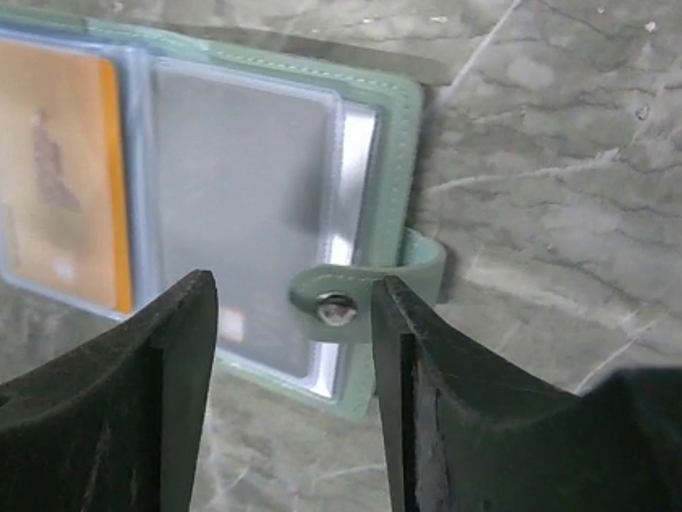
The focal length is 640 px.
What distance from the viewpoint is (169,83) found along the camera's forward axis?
17.8cm

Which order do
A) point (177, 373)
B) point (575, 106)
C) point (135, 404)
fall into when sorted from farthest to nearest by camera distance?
point (575, 106) > point (177, 373) > point (135, 404)

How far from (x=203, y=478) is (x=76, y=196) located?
0.392 ft

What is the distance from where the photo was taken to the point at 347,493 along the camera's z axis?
22.4cm

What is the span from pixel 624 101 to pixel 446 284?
0.064 meters

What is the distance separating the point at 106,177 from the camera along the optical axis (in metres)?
0.195

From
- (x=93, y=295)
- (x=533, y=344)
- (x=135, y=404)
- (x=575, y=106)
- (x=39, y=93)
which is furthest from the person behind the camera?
(x=93, y=295)

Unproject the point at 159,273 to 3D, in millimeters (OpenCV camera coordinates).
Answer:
(-59, 5, 205)

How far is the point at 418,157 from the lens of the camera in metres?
0.162

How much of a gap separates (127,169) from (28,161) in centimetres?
4.3

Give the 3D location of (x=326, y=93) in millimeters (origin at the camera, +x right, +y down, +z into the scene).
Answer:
(-4, -42, 163)

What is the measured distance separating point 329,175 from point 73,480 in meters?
0.115

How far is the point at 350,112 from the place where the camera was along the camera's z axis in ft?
0.533

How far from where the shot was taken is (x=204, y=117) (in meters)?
0.179

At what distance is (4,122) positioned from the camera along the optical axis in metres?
0.206

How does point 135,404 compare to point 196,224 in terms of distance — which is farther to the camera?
point 196,224

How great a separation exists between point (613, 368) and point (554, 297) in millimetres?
24

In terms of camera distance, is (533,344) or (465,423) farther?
(533,344)

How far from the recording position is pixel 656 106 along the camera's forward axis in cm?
13.7

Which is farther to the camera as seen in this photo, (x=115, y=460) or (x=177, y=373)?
(x=177, y=373)

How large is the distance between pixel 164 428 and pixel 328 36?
100mm

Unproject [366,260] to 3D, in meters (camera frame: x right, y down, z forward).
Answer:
(0.007, 0.001, 0.177)

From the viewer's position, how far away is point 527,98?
5.74 inches
